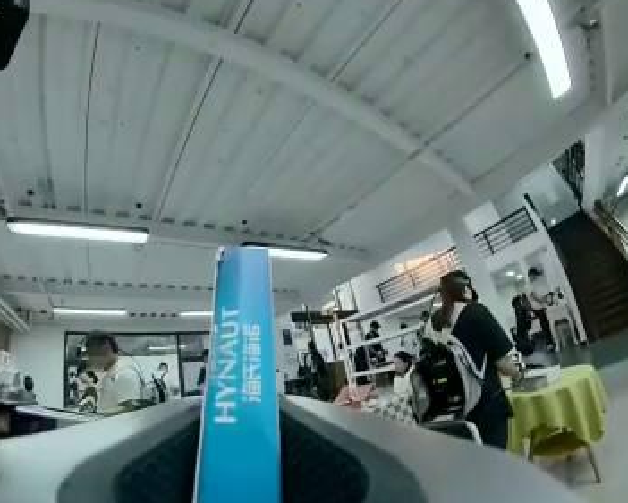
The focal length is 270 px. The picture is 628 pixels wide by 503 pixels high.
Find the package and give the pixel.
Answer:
[240, 380]

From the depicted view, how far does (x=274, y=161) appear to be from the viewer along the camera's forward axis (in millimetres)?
2249

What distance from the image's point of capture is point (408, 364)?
2987 millimetres

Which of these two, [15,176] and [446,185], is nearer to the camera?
[15,176]

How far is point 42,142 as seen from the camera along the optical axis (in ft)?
3.957

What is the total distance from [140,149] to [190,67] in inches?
29.43

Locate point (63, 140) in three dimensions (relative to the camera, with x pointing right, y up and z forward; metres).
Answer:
(-1.684, 0.822, 1.287)

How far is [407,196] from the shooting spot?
3.317 m

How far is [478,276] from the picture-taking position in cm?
327.4

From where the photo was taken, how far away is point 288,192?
267.1 cm

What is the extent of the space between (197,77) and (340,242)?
117.10 inches

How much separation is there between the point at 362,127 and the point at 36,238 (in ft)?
11.318

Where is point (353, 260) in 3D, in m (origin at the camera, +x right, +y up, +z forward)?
(0.610, -0.137, 4.244)

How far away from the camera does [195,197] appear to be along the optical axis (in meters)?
2.317

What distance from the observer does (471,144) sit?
268.6 centimetres

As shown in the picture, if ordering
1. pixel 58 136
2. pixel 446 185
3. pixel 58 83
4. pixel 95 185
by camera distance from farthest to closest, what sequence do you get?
pixel 446 185
pixel 95 185
pixel 58 136
pixel 58 83

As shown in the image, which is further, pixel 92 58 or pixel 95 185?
pixel 95 185

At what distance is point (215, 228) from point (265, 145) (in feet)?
3.990
